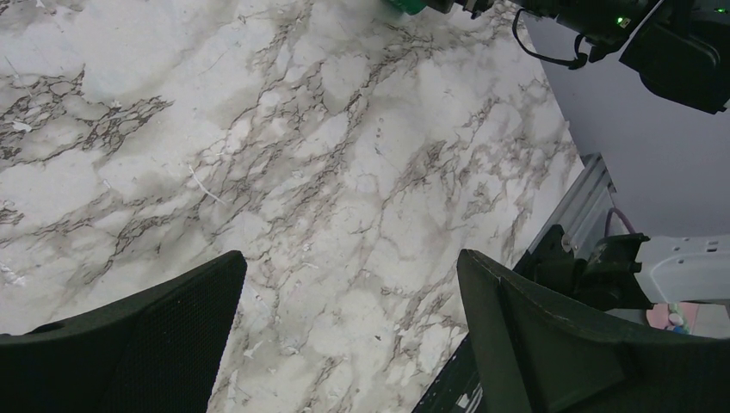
**Now determine: the spot at pixel (x=448, y=331) or the spot at pixel (x=287, y=150), which is farther from the camera?**
the spot at pixel (x=448, y=331)

**Estimate how far the spot at pixel (x=136, y=43) lies from the spot at pixel (x=274, y=339) in the physical scene. Give it in cm.**
25.9 cm

**Quick one: depth of the spot at pixel (x=312, y=237) (cm)?**
34.9 cm

**is the camera less than 5.9 cm away from the spot at pixel (x=160, y=343)
Yes or no?**
no

**Compare the depth of the spot at pixel (x=274, y=339) and the spot at pixel (x=124, y=70); which is closer to the camera?**
the spot at pixel (x=124, y=70)

**Distance between the spot at pixel (x=160, y=343) and the spot at pixel (x=287, y=150) please
Give it in cm.**
27.0 cm

